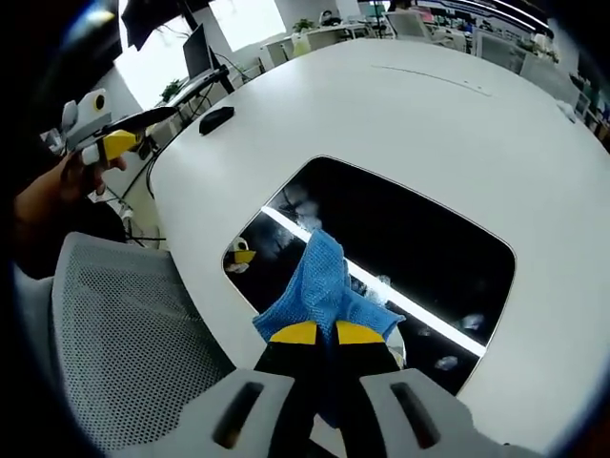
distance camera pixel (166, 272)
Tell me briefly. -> It's 21.0 cm away.
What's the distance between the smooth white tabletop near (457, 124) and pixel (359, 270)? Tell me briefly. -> Estimated: 25.6 cm.
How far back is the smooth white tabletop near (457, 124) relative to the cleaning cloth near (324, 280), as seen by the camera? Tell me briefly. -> The smooth white tabletop near (457, 124) is farther by 9.4 cm.
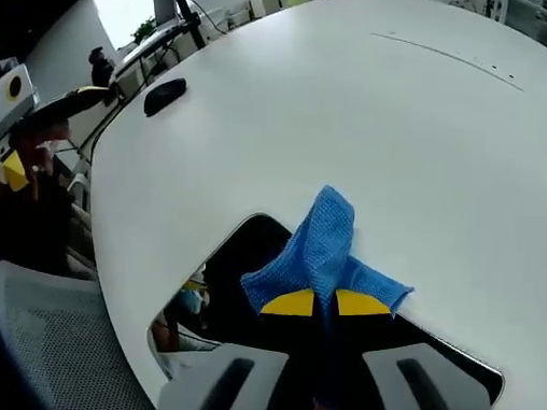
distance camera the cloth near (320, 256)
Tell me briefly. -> It's 10.4 cm away.
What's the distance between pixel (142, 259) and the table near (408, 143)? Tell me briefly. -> Estimated: 27.7 cm.
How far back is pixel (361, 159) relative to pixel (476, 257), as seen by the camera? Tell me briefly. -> Pixel (361, 159) is farther by 7.1 cm.
